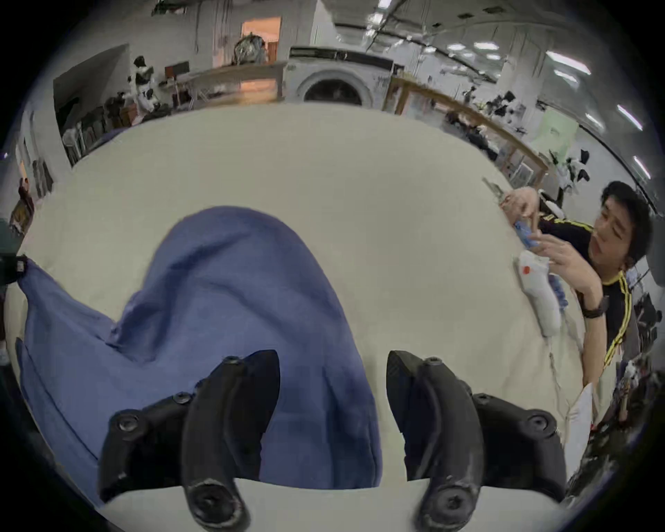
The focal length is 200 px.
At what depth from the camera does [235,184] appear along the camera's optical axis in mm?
220

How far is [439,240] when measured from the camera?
0.21m

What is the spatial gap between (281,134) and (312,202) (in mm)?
220

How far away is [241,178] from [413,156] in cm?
32.6

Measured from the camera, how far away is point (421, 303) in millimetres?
164

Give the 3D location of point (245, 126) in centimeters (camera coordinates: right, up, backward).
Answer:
(-19.4, 31.2, -33.9)

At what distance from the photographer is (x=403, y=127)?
0.46m

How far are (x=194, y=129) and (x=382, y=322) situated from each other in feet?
1.89

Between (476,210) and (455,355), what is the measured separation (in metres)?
0.26

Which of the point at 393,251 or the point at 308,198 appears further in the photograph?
the point at 308,198

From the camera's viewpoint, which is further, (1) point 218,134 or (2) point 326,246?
(1) point 218,134

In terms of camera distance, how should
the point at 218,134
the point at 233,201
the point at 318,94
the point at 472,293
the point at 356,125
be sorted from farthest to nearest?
the point at 318,94
the point at 356,125
the point at 218,134
the point at 233,201
the point at 472,293

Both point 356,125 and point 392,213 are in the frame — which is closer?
point 392,213

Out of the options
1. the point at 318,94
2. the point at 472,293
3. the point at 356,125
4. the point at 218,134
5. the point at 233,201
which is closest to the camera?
the point at 472,293

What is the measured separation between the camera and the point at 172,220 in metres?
0.18

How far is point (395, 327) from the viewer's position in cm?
14.9

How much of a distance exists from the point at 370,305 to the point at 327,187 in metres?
0.16

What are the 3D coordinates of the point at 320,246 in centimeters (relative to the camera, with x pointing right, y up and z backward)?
(-1.1, 1.8, -18.3)

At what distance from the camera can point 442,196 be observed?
0.27 meters

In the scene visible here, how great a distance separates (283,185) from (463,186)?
338mm

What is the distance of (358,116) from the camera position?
0.45 meters

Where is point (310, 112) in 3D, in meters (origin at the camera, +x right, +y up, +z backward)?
(-0.059, 0.423, -0.431)

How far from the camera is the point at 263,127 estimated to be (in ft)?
1.10
